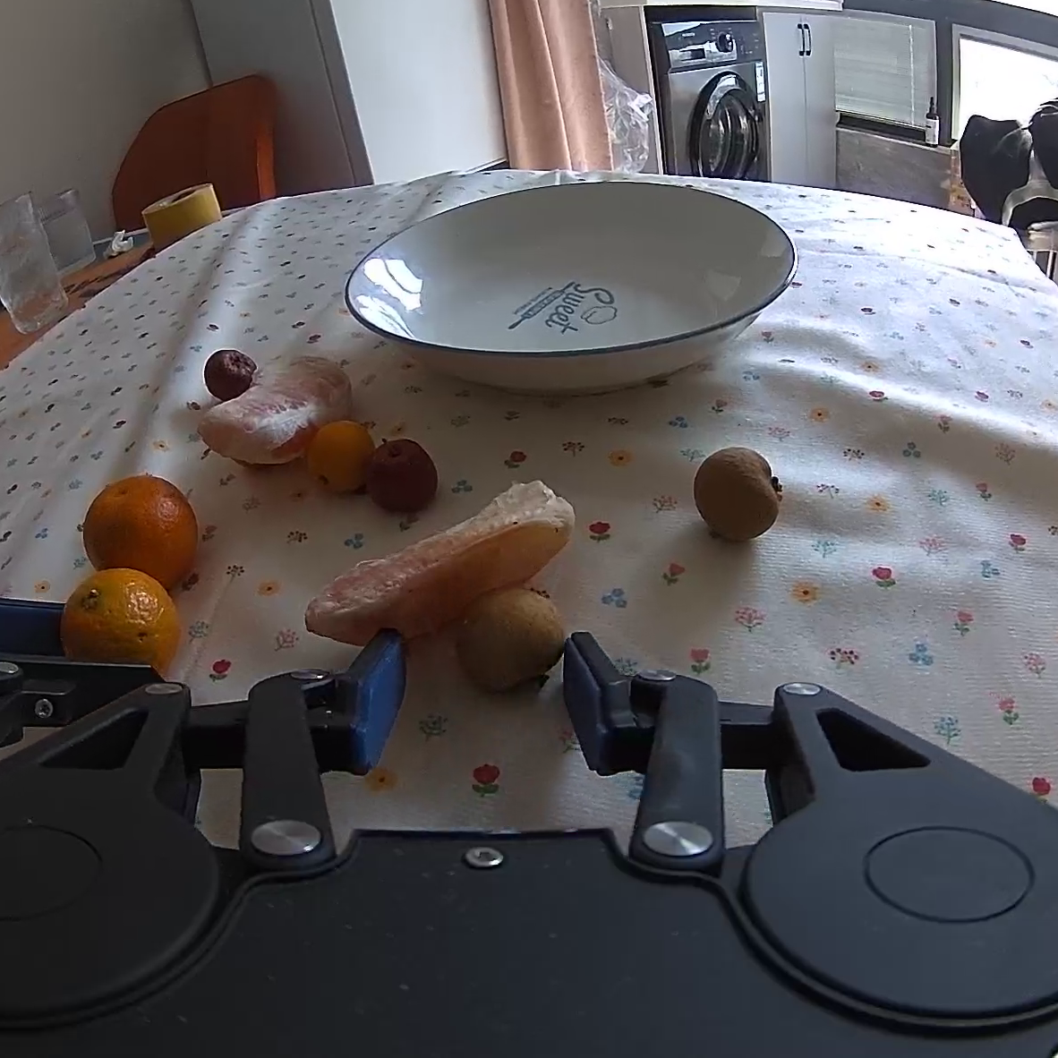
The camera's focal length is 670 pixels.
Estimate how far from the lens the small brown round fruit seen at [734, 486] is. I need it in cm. 18.5 centimeters
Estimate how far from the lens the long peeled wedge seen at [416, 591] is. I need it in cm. 16.4 centimeters
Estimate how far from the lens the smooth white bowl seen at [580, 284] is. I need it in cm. 33.4 centimeters
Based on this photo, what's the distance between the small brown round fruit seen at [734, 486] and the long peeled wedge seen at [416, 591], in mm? 95 millimeters
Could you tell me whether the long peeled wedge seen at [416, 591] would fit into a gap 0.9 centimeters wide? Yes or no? no
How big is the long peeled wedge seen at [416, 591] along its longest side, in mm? 74 millimeters
